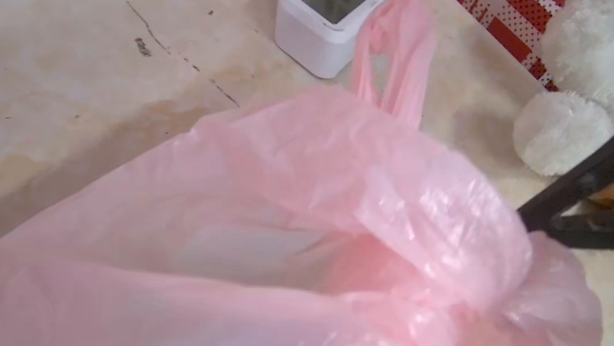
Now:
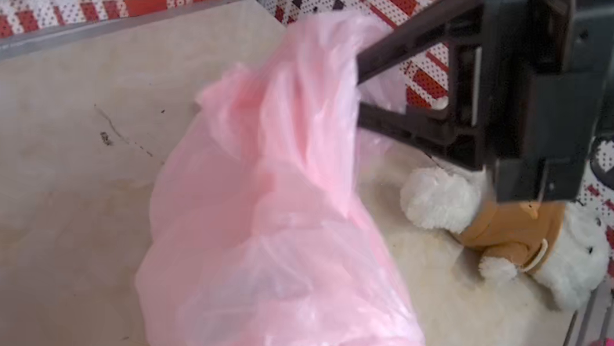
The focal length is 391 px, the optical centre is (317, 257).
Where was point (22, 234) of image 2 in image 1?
[44, 167]
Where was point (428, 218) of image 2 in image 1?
[554, 161]
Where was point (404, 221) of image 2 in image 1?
[514, 163]
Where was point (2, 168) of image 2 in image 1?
[17, 82]
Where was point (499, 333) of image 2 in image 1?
out of view
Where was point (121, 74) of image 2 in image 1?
out of view
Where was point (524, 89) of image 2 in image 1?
moved
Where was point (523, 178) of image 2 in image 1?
moved
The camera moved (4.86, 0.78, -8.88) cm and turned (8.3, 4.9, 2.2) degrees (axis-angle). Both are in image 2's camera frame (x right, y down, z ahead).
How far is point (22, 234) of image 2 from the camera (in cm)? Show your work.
In image 1: (44, 167)
Lens distortion: small
Without the rotation = (44, 167) rotated by (-8.3, -4.9, -2.2) degrees = (-5, 233)
Parallax in x = -5 − 22 = -27 px
Pixels from centre = -5 − 317 = -322 px
Depth = (focal length × move right − pixels from centre × move ahead) ÷ parallax = (391 × 4.86 − (-322) × (-8.88)) ÷ (-27) = (1900.26 − 2859.36) ÷ (-27) = -959.1 ÷ (-27) = 35.5 cm
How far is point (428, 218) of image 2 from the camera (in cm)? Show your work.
In image 1: (554, 161)
Lens distortion: small
Without the rotation = (554, 161) rotated by (-8.3, -4.9, -2.2) degrees = (503, 215)
Parallax in x = 503 − 428 = 75 px
Pixels from centre = 503 − 317 = 186 px
Depth = (focal length × move right − pixels from centre × move ahead) ÷ parallax = (391 × 4.86 − 186 × (-8.88)) ÷ 75 = (1900.26 − (-1651.68)) ÷ 75 = 3551.94 ÷ 75 = 47.4 cm
